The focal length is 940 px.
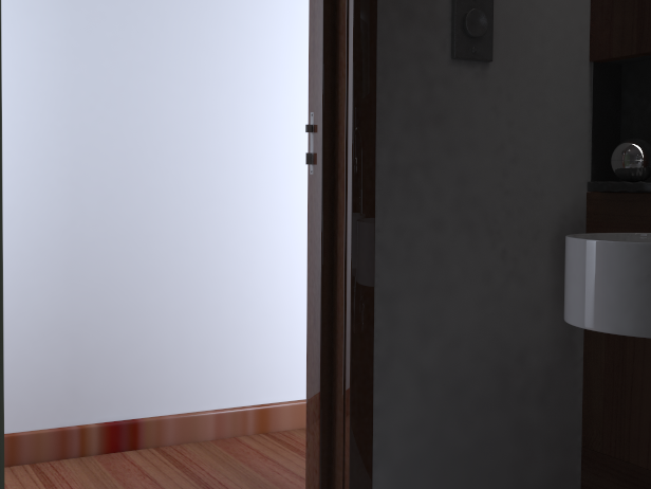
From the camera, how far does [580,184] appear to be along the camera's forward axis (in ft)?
7.49

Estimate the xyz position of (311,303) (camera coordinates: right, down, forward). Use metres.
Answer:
(-0.03, 0.13, 2.10)

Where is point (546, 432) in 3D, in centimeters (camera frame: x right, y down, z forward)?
(54, 46, 228)

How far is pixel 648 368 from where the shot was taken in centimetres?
213

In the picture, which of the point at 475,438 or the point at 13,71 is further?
the point at 13,71

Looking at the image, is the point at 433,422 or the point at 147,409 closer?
the point at 433,422

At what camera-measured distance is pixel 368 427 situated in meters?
2.04

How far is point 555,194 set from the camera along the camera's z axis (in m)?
2.25

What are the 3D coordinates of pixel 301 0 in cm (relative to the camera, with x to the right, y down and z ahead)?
(-9, -95, 364)

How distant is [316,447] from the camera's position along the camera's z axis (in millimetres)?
2089

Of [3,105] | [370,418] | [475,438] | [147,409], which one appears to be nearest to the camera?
[370,418]

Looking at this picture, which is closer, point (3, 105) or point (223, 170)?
point (3, 105)

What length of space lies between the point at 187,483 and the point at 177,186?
1065mm

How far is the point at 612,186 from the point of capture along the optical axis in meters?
2.08

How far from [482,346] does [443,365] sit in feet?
0.38

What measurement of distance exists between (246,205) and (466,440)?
1.67 metres

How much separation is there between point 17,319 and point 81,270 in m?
0.27

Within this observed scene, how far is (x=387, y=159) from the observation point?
6.63ft

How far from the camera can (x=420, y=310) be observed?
6.84 feet

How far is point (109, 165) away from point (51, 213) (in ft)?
0.85

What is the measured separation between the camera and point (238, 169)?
3564mm

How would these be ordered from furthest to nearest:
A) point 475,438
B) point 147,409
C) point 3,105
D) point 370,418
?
point 147,409, point 3,105, point 475,438, point 370,418

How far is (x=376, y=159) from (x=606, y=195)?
0.61 metres
